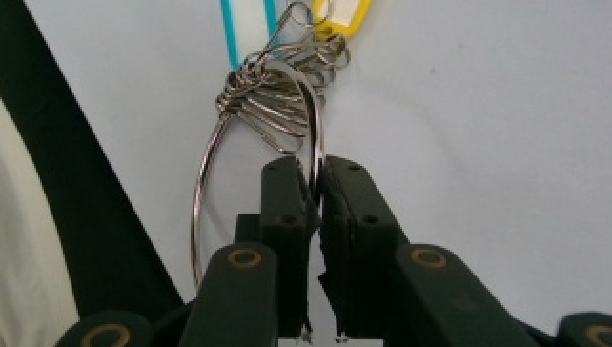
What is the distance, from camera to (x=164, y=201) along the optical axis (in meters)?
0.185

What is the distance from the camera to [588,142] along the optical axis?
0.158m

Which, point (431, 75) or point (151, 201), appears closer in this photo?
point (431, 75)

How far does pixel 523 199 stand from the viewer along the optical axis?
164 mm

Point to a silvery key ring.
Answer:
(204, 168)

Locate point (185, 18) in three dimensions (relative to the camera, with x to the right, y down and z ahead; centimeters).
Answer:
(-5.2, -6.7, 17.3)

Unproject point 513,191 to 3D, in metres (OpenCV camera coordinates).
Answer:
(0.079, 0.007, 0.164)

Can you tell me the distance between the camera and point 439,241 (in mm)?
170

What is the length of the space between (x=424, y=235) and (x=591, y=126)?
7.2 cm

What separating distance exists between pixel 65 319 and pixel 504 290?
0.909 feet

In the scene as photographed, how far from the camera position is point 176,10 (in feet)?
0.568

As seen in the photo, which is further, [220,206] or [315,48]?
[220,206]

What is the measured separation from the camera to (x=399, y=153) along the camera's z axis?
168 mm

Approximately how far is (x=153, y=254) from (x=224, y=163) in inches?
4.50

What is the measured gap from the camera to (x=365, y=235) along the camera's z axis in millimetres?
79

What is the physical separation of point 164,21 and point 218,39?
0.026 m

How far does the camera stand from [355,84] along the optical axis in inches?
6.58
